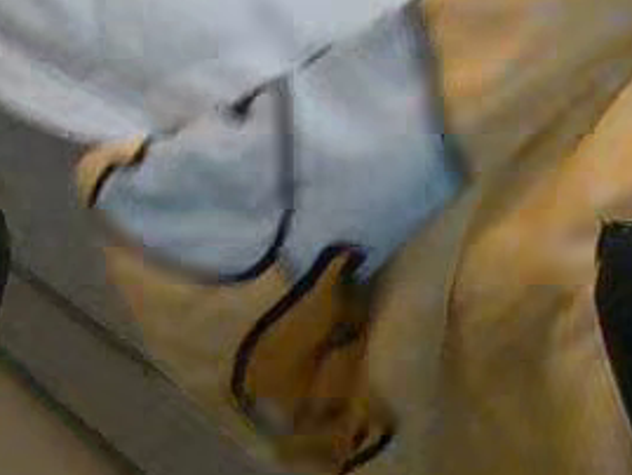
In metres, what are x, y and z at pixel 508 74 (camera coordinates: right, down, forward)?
(0.071, -0.061, 0.359)

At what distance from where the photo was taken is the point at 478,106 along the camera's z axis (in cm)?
36.2

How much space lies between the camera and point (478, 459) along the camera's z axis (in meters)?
0.405

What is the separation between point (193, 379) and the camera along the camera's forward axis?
453 millimetres

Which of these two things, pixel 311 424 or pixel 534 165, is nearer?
pixel 534 165

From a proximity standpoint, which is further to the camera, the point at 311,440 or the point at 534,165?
the point at 311,440

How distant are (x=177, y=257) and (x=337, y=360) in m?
0.084

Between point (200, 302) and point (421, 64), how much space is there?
14.6 centimetres

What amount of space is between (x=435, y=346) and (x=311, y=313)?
2.12 inches

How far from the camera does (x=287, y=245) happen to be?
0.402m

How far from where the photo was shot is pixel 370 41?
38.4 cm

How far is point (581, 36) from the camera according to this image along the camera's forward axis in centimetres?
35.7

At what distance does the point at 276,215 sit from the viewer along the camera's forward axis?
1.320 ft

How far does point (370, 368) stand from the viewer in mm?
412

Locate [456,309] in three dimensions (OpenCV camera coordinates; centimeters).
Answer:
(5.4, 2.7, 38.1)

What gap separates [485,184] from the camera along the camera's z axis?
1.207 ft

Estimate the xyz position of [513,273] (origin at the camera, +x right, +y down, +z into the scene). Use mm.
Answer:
(72, 13, 362)

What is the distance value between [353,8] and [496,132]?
0.136m

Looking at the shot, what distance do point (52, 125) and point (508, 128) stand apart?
0.285m

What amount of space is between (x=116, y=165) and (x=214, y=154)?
0.058 m

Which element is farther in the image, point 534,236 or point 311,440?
point 311,440
